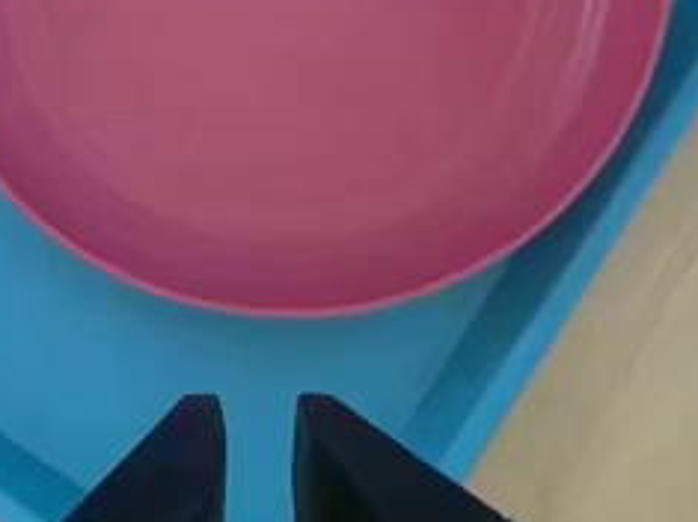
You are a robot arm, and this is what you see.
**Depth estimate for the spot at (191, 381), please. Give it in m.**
Close to 0.32 meters.

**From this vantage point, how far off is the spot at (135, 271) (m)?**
Close to 0.29 meters.

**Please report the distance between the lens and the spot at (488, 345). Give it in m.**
It's roughly 0.33 meters from the lens.

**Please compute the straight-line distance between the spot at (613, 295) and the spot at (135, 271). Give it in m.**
About 0.17 meters.

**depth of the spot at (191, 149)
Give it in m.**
I'd estimate 0.32 meters.

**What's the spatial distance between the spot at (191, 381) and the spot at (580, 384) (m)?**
roughly 0.13 meters

